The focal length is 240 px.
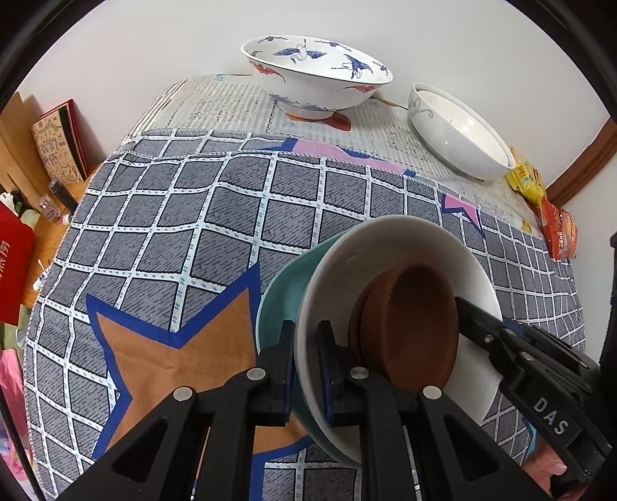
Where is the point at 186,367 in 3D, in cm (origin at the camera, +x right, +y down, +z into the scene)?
(-6.8, 5.7, 11.5)

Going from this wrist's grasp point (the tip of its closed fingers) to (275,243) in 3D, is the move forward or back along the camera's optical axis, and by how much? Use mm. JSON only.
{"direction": "forward", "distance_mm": 36}

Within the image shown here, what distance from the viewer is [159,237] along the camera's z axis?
145mm

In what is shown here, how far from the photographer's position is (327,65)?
9.89 inches

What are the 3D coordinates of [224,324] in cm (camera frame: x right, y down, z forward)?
(-4.7, 3.3, 13.3)

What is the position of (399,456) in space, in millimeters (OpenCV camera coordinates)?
(24, 47, 42)

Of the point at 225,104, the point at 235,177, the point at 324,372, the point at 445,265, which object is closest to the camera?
the point at 324,372

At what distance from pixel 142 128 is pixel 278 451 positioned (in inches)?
13.70

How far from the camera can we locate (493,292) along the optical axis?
0.354 feet

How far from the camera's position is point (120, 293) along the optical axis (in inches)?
4.65

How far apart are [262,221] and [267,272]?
3.8 cm

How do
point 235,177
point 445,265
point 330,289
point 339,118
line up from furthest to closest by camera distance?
1. point 339,118
2. point 235,177
3. point 445,265
4. point 330,289

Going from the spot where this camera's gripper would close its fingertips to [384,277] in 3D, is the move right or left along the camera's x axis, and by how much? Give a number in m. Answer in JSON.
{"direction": "right", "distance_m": 0.033}

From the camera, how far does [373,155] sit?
0.760 ft

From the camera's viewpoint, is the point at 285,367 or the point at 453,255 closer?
the point at 285,367

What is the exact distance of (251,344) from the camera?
0.134m

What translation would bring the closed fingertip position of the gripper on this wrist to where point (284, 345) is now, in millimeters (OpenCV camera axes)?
(-8, -4, -40)

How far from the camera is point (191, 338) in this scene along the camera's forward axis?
0.398 ft

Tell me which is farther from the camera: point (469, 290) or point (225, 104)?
point (225, 104)

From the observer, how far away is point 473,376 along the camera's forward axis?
0.104 meters

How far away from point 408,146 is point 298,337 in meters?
0.298

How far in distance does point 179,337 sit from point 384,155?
269mm

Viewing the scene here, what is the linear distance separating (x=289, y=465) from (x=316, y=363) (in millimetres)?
97

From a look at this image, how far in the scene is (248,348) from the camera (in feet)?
0.435

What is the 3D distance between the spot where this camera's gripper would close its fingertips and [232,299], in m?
0.048

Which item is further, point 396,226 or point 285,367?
point 396,226

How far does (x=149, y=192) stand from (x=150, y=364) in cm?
13.9
